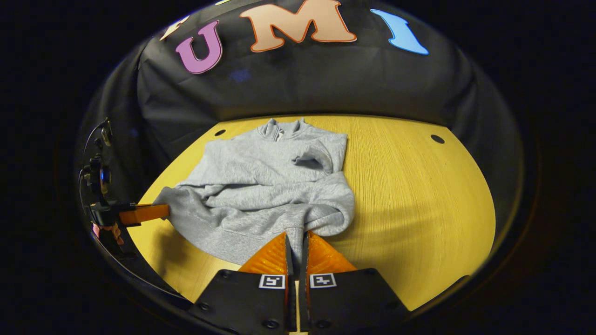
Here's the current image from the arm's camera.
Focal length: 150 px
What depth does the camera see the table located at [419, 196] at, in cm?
20.7

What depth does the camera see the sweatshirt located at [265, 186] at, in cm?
26.1

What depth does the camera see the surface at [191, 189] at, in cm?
27.1

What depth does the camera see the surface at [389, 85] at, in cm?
36.0

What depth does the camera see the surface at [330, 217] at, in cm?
15.4

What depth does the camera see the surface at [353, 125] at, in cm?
42.8

